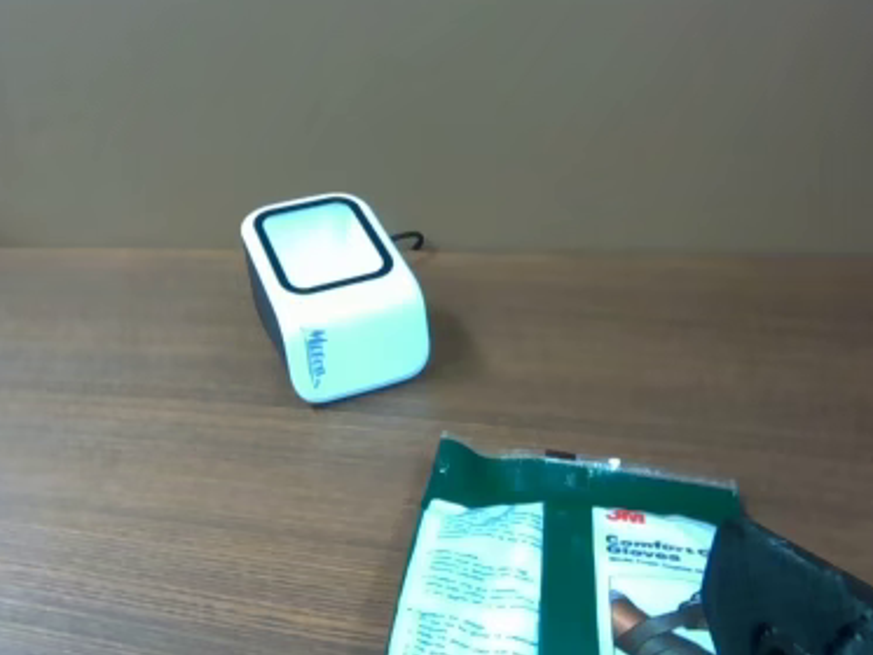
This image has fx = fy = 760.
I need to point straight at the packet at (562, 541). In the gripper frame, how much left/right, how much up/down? right: 9.0cm, then down: 15.4cm
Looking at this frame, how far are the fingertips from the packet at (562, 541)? 24.2cm
